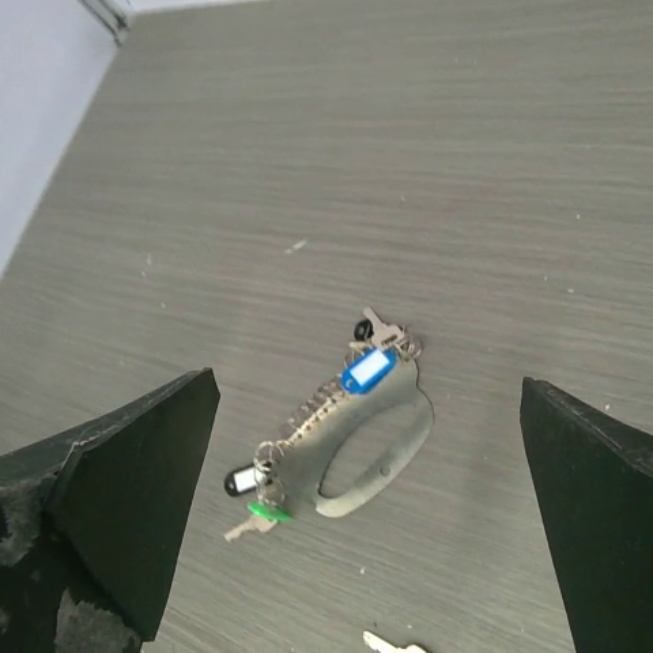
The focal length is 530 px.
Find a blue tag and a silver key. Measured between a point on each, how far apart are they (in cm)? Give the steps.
Blue tag: pixel (370, 367), depth ≈ 42.6 cm
Silver key: pixel (234, 533), depth ≈ 43.5 cm
Gap across the image ≈ 17.7 cm
Depth gap = 43.5 − 42.6 = 0.9 cm
Total distance = √(gap across the image² + depth gap²) = √(17.7² + 0.9²) = 17.7 cm
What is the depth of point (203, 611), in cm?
42.3
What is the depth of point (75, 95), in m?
0.799
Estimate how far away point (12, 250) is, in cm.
69.0
